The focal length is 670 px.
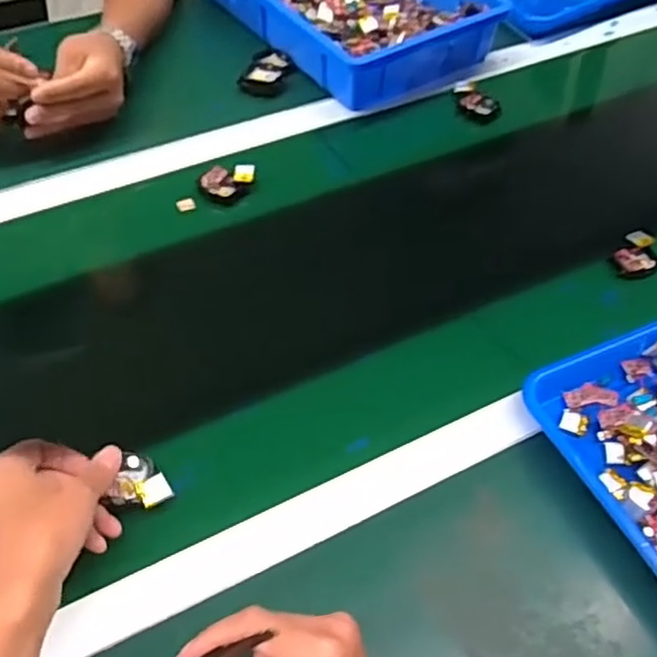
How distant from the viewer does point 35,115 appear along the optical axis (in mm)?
716

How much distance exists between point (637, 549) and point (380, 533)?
0.607 ft

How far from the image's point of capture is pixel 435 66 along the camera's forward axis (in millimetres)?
867

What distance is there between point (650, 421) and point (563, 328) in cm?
14.7

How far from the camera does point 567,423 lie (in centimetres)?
54.6

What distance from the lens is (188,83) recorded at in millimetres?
856

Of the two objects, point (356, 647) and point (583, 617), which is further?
point (583, 617)

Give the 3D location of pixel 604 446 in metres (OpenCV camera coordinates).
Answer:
(0.228, 0.101, 0.541)

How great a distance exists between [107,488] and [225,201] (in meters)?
0.357

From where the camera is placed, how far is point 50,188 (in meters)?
0.739

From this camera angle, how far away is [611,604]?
450 mm

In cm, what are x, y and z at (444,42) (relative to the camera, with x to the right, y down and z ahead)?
(13.4, -30.7, 85.5)

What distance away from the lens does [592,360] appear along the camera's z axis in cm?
57.2

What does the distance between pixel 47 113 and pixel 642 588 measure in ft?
2.254

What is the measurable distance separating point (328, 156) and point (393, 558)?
49.2 cm

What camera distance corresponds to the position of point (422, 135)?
839 millimetres

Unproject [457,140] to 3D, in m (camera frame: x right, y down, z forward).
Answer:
(0.150, -0.199, 0.832)

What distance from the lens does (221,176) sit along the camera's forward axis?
28.77 inches

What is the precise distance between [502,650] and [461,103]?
0.637 meters
